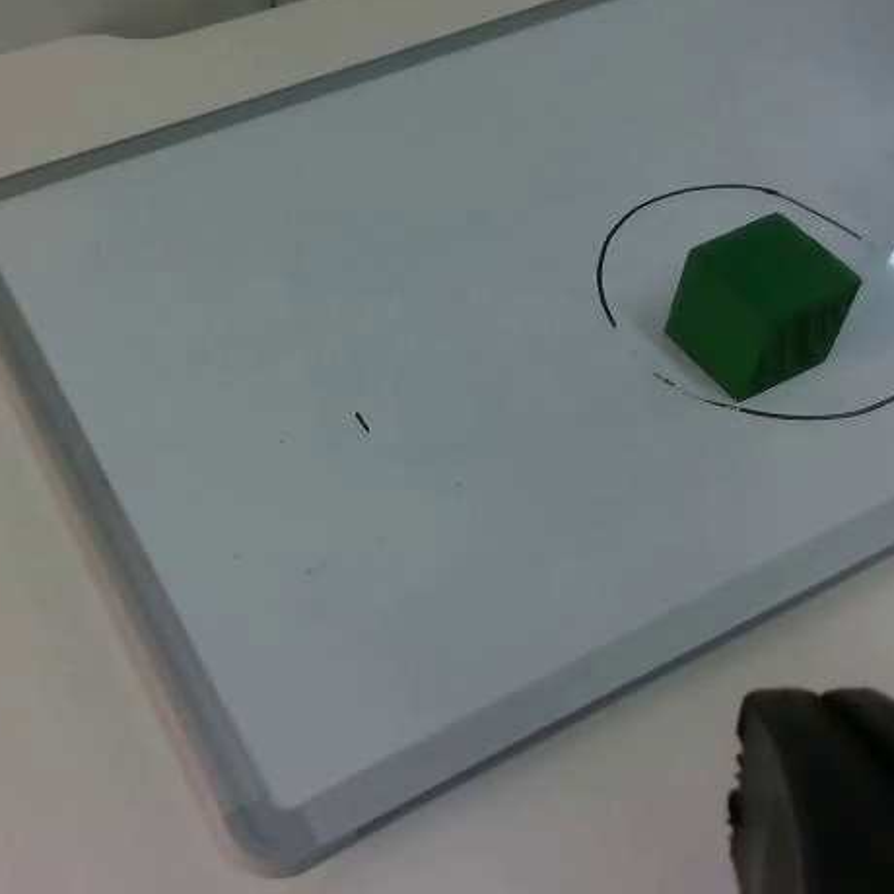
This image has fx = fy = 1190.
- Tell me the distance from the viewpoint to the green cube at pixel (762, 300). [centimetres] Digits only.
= 47.7
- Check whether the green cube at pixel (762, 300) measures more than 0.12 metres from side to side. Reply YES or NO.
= NO
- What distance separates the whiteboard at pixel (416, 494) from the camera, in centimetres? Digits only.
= 48.2
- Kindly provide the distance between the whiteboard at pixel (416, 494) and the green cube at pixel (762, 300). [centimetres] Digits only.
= 15.8
